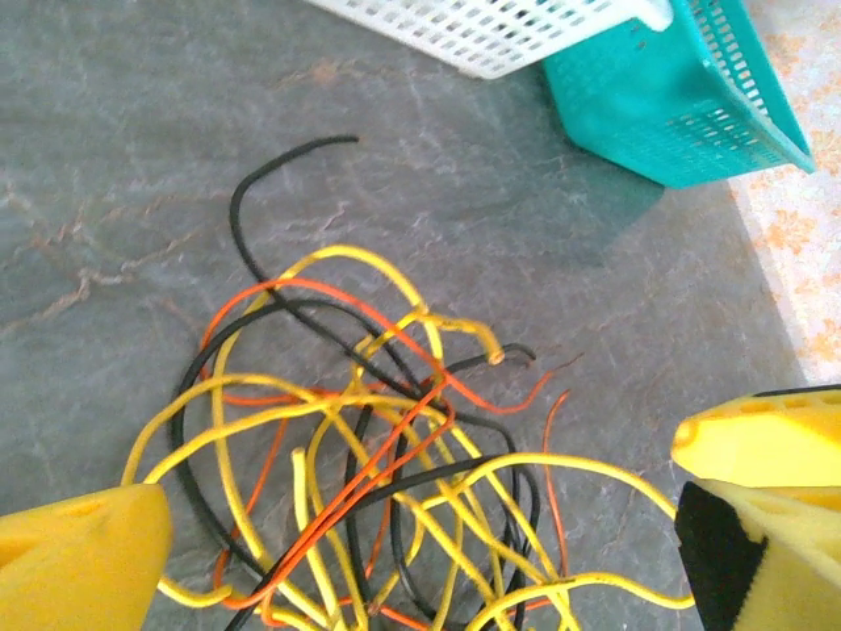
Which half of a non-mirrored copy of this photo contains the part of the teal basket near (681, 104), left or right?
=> right
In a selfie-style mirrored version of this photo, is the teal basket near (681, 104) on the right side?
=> no
